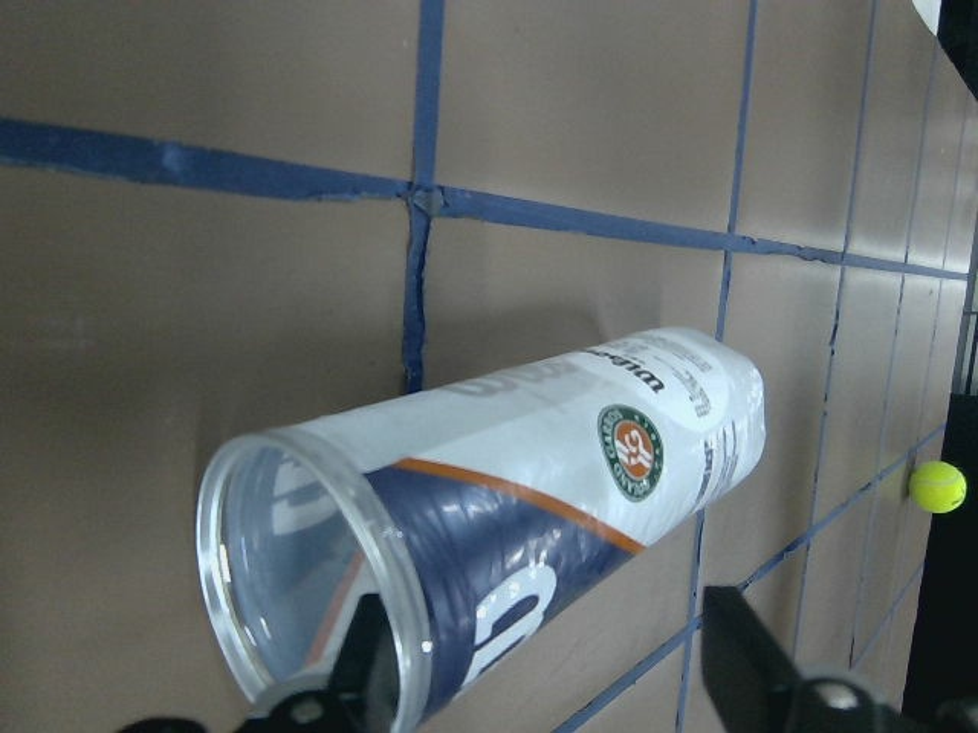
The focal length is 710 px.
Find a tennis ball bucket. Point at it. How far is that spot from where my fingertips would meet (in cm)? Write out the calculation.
Where the fingertips would meet: at (547, 622), depth ≈ 16.0 cm
Tennis ball bucket: at (480, 500), depth ≈ 15.7 cm
Forward = object depth - fingertip depth = 15.7 - 16.0 = -0.3 cm
Right of the fingertips ≈ -1.5 cm
Down from the fingertips ≈ -2.8 cm
Total distance = √(forward² + right² + down²) = √((-0.3)² + (-1.5)² + (-2.8)²) = 3.2 cm
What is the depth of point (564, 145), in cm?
27.4
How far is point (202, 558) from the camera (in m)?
0.18
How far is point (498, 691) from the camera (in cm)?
29.2
